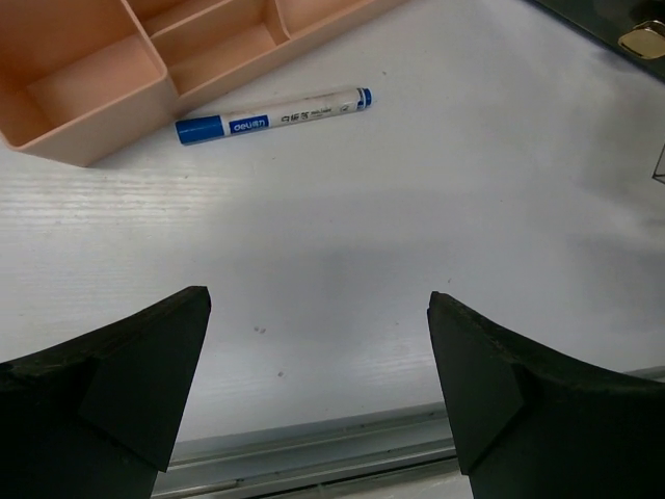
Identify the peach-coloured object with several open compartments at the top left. It is a desktop organizer tray.
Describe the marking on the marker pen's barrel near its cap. It has a blue rectangle with the brand name "deli" in white lettering.
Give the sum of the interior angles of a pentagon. 540 degrees
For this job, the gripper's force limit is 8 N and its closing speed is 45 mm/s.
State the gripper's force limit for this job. The gripper's force limit is 8 N.
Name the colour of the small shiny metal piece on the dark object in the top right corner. Gold
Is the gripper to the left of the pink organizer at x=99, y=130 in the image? no
